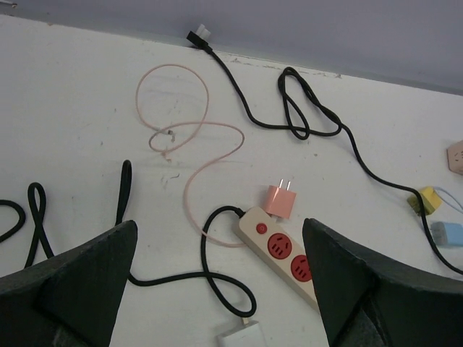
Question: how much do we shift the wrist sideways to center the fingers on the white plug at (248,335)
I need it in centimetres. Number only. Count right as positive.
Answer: +2.3

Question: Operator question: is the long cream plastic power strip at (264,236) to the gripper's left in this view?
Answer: no

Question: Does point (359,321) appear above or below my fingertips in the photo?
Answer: below

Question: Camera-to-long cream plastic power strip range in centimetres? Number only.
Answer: 39.7

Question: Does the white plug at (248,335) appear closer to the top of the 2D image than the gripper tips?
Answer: no

